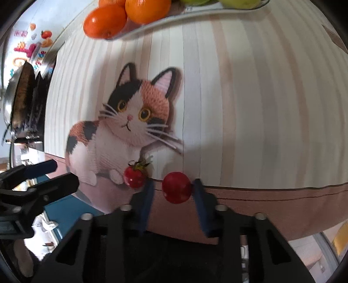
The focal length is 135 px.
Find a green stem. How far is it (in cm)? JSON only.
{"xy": [139, 166], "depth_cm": 14.8}
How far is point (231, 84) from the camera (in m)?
0.112
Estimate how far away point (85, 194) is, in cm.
21.2
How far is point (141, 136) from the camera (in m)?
0.151
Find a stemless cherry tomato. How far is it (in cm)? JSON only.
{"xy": [177, 190], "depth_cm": 11.5}
